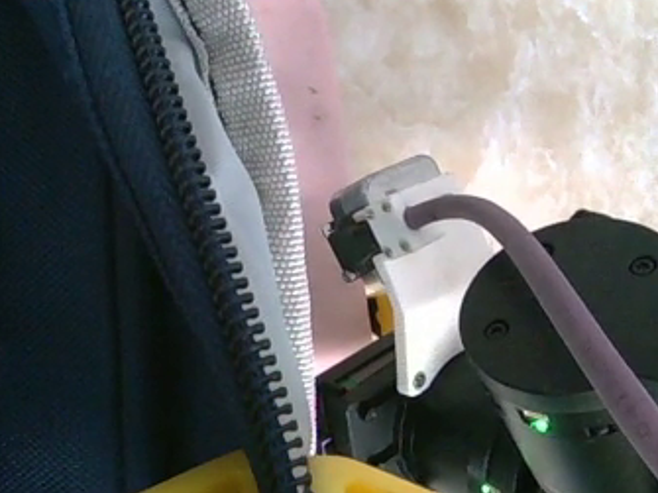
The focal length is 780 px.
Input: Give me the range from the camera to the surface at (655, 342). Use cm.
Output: 17.3 cm
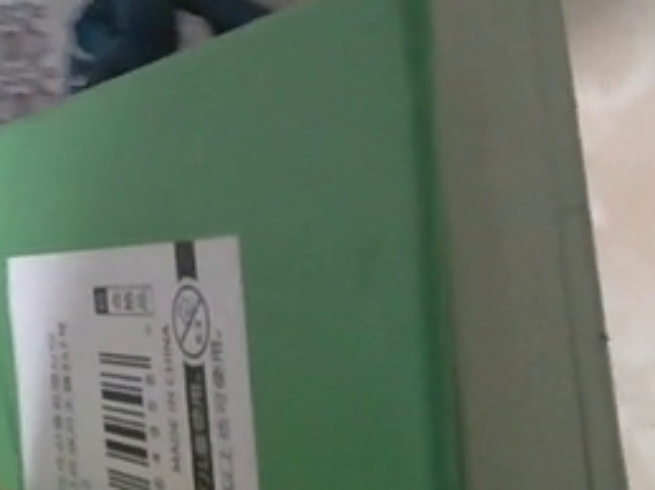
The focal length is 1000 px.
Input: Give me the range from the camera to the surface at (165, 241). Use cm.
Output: 7.7 cm
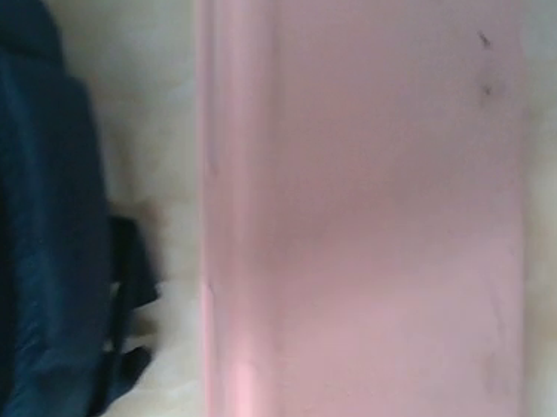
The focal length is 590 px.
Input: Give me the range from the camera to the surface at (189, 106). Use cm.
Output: 21.5 cm
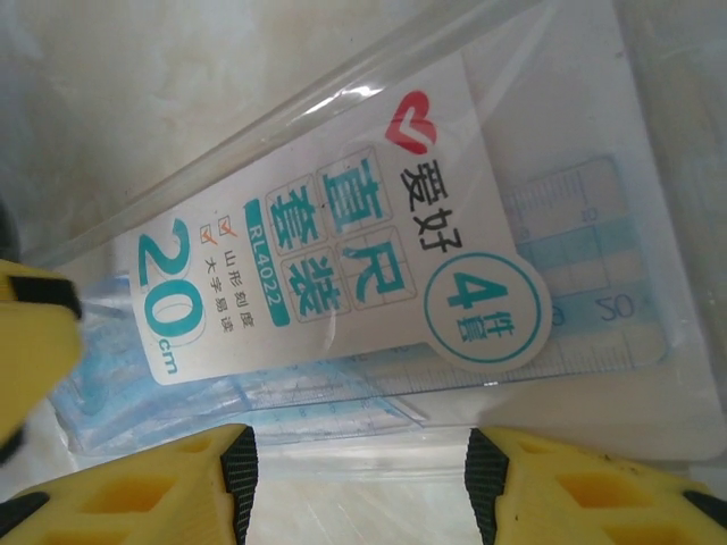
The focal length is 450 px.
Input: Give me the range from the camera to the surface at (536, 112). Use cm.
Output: 7.3 cm
